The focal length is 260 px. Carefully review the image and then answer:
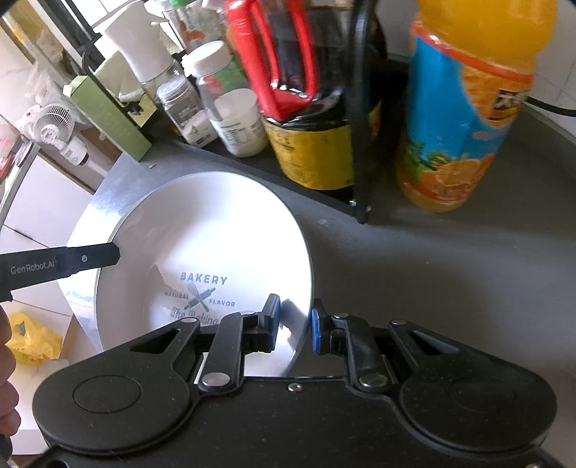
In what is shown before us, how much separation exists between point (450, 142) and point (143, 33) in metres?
0.313

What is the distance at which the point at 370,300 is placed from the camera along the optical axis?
0.220 m

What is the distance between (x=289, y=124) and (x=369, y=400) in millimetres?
170

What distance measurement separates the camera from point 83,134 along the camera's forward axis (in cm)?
89.1

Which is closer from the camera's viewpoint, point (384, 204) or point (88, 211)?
point (384, 204)

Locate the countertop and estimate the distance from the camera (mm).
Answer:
(449, 273), 212 mm

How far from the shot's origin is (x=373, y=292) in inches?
8.72

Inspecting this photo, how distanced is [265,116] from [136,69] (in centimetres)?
20.2

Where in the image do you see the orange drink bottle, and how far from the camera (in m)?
[464, 119], 0.120 m

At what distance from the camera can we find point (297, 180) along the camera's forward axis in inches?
9.48

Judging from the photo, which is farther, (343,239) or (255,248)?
(343,239)

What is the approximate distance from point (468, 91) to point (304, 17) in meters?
0.096

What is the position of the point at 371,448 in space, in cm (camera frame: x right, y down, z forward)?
(1.4, 3.8, 3.6)

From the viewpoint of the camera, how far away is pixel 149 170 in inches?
13.43

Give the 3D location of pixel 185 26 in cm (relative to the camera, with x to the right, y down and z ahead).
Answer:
(-10.5, -20.5, 18.4)

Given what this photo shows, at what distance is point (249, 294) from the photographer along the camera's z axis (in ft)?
0.535

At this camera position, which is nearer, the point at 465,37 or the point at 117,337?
the point at 465,37

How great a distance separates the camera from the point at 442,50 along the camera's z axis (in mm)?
95

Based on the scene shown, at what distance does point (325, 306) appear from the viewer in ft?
0.742
